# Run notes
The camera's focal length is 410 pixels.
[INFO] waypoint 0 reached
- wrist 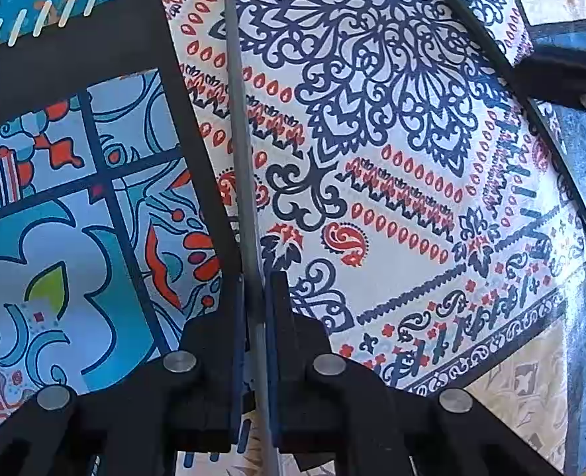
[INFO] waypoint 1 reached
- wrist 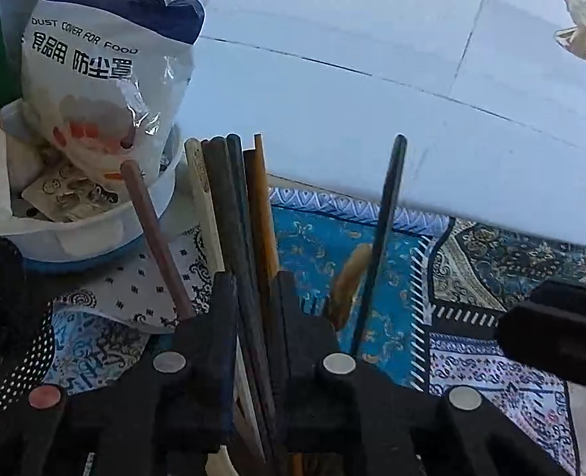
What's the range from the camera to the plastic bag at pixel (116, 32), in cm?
20.8 cm
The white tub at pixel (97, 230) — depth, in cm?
24.7 cm
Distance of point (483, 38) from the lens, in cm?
26.6 cm
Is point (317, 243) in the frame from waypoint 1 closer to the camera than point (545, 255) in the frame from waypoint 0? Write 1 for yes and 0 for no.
0
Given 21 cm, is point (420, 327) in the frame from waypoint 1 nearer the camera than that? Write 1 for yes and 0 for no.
0
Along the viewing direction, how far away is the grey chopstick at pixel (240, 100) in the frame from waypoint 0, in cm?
12.6 cm
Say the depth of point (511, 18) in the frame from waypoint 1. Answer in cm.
24.9 cm
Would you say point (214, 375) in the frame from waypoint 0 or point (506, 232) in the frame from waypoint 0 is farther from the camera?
point (506, 232) in the frame from waypoint 0
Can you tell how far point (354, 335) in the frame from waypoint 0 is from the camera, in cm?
14.1 cm
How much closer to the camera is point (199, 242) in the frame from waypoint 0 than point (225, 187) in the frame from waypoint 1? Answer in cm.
5.0 cm
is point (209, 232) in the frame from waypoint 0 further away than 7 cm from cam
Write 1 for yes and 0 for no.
1
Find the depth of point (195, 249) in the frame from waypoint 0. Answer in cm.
12.5 cm
